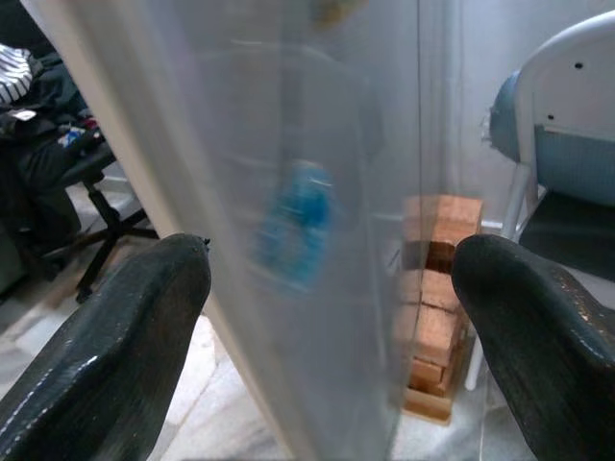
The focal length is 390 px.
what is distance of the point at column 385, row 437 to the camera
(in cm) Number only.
74.7
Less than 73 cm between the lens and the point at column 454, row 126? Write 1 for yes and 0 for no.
0
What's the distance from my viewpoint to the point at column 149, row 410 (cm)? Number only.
7.0
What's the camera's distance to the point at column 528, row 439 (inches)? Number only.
2.9
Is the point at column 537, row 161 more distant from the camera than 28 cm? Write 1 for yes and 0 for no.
1
